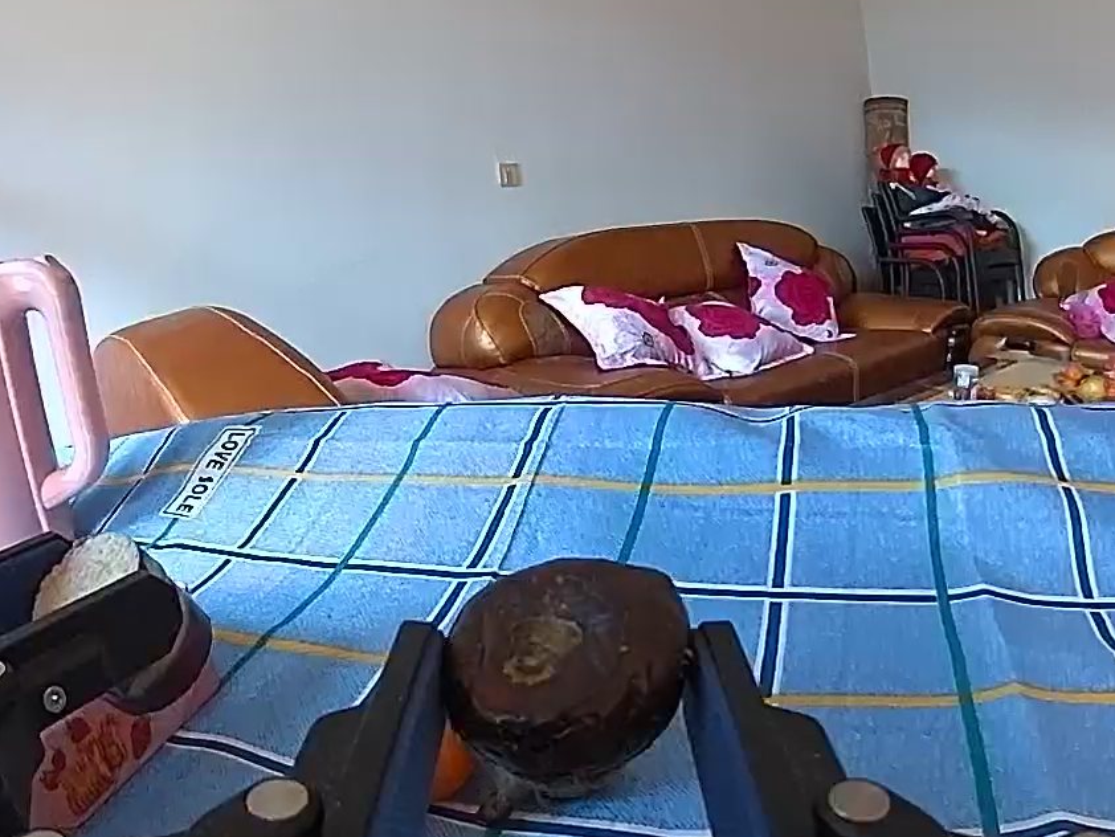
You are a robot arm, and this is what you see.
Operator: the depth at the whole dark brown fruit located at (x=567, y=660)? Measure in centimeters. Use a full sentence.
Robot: The whole dark brown fruit located at (x=567, y=660) has a depth from the camera of 10.4 centimeters.
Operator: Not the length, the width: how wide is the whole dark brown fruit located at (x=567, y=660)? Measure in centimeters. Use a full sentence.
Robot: The breadth of the whole dark brown fruit located at (x=567, y=660) is about 3.2 centimeters.
